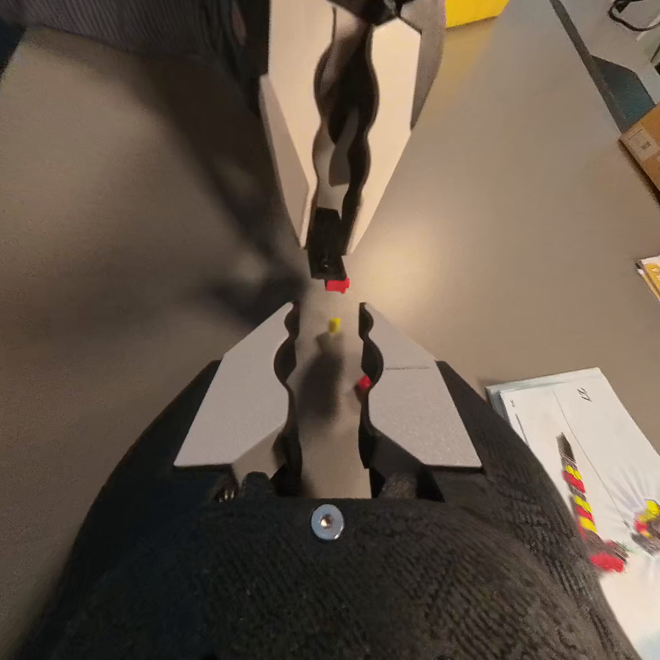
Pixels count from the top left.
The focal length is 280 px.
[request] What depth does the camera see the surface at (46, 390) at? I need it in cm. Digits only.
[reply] 12
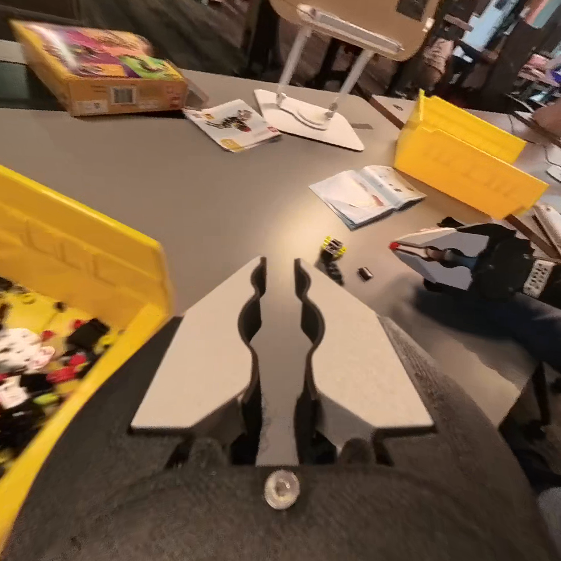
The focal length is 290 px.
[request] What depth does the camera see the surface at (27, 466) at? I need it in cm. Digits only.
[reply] 13
